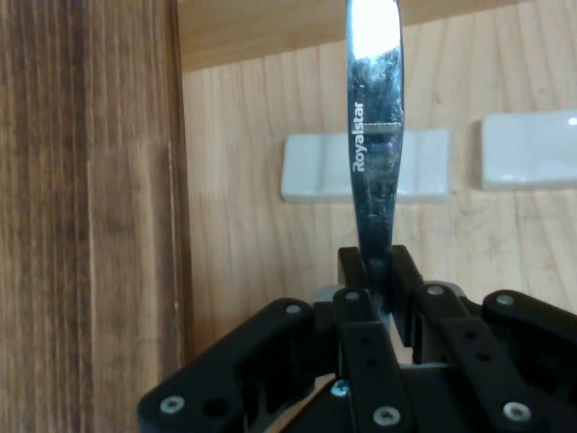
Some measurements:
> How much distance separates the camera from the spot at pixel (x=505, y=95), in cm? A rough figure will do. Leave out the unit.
33
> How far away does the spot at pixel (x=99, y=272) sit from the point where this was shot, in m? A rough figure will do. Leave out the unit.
0.28
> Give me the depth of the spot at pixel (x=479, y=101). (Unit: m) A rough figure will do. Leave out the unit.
0.34
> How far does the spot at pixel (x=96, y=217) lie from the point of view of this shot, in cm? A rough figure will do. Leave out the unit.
28
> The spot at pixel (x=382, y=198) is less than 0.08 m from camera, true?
no
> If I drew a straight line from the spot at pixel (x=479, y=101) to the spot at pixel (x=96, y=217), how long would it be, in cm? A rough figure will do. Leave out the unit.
23
